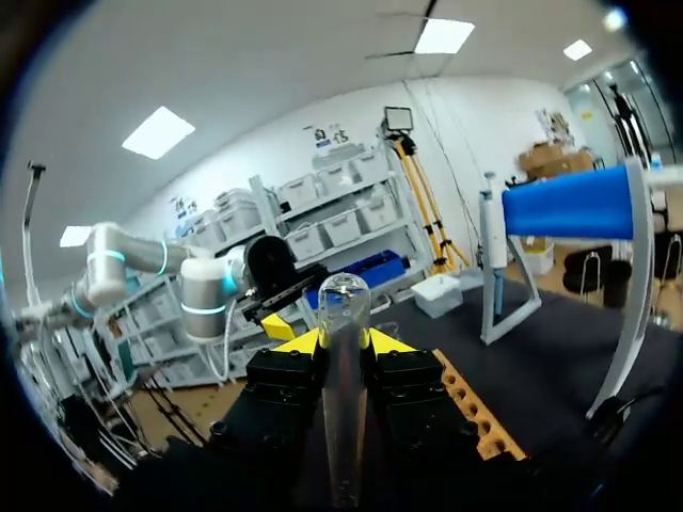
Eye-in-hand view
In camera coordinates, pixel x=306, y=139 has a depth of 7.5 ft.
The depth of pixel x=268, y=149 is 7.5 ft.
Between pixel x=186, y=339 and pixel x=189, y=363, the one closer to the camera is pixel x=189, y=363.
